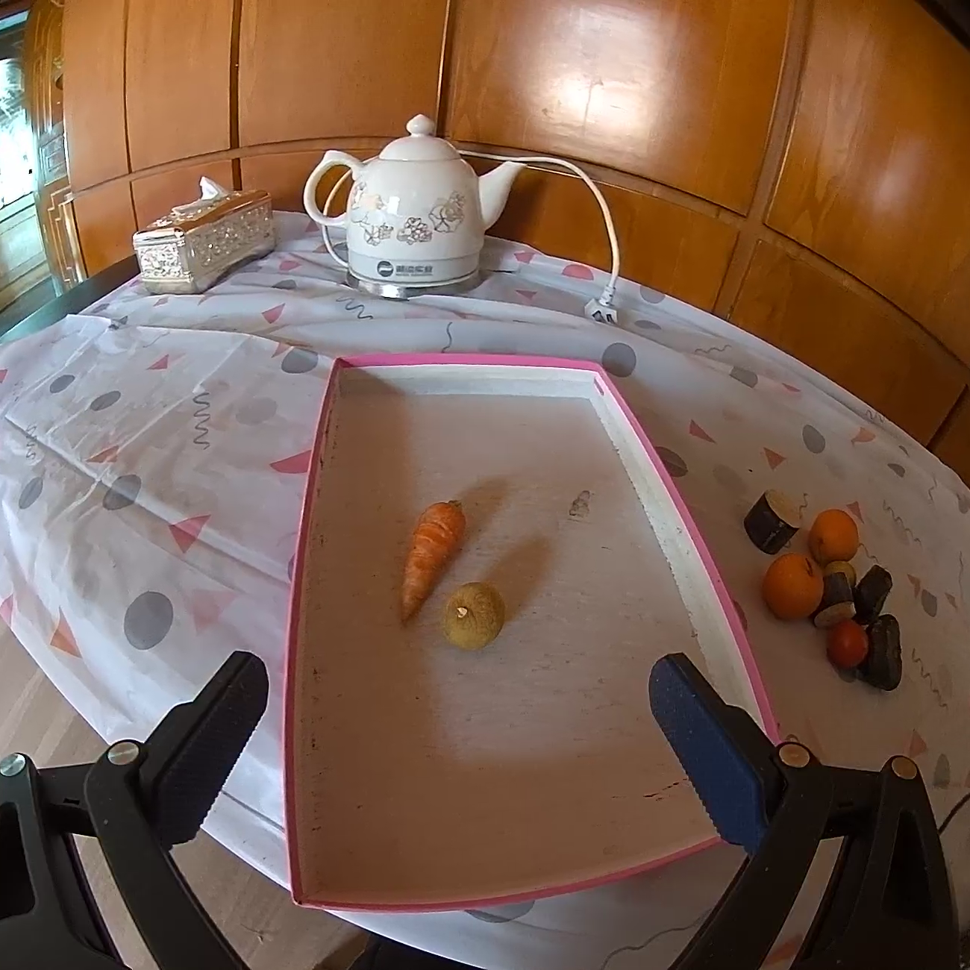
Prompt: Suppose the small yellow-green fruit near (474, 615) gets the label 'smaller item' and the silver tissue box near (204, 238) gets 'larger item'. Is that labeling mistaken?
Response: No.

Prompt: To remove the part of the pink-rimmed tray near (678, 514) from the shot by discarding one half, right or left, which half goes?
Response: Right.

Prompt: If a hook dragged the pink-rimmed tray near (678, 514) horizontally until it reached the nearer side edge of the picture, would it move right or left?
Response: Right.

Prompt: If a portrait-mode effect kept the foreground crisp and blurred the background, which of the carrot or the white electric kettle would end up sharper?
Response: The carrot.

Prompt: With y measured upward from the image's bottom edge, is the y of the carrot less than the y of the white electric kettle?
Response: Yes.

